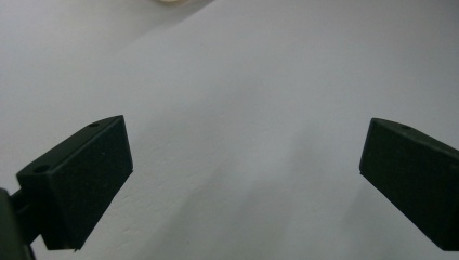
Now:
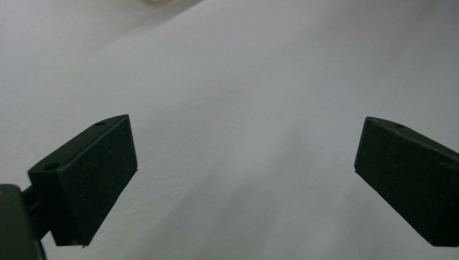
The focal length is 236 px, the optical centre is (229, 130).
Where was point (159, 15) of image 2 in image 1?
[173, 16]
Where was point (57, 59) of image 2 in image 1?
[76, 61]
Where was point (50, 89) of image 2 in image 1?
[69, 91]
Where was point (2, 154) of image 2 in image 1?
[26, 154]
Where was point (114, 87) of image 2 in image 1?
[130, 87]
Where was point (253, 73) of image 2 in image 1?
[269, 70]
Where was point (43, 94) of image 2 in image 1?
[63, 96]
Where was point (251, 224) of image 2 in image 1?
[271, 223]
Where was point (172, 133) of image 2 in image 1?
[188, 132]
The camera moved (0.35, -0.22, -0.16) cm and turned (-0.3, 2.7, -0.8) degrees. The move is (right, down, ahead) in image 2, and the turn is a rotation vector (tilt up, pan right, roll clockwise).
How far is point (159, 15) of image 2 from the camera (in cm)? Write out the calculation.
Same point in image 1: (173, 16)
Lens distortion: small
With the camera's turn undone = (173, 16) rotated by (0.3, -2.7, 0.8) degrees = (163, 12)
Shift in x = 163 − 159 = 4 px, too small to triangulate
Depth by eye ≈ 23.0 cm
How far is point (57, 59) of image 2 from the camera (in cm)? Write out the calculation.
Same point in image 1: (76, 61)
Lens distortion: small
With the camera's turn undone = (76, 61) rotated by (0.3, -2.7, 0.8) degrees = (60, 55)
Shift in y = 55 − 59 = -4 px, too small to triangulate
Depth by eye ≈ 20.3 cm
